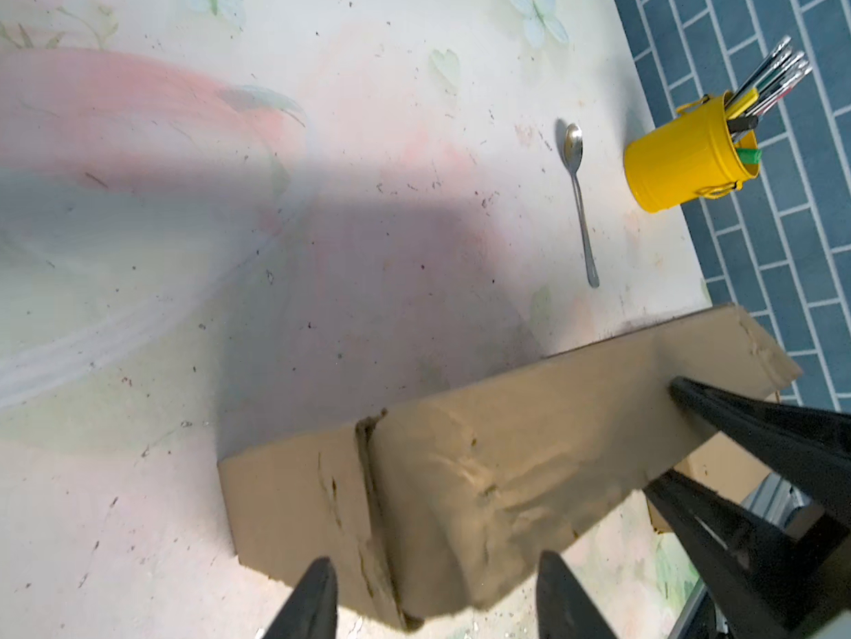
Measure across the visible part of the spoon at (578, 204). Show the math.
Physical size ~ 15.8 cm
Edge pixels: (569, 125), (587, 280)
Size in the image = sqrt((587 - 569)**2 + (280 - 125)**2) = 156 px
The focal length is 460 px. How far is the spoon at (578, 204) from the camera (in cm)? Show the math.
Distance from the camera = focal length * physical size / size in the image = 460 * 15.8 / 156 = 46.6 cm
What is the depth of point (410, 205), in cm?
36.0
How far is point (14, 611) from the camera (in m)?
0.191
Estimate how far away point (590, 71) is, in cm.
58.0
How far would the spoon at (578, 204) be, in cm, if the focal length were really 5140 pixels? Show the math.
Distance from the camera = focal length * physical size / size in the image = 5140 * 15.8 / 156 = 520.6 cm
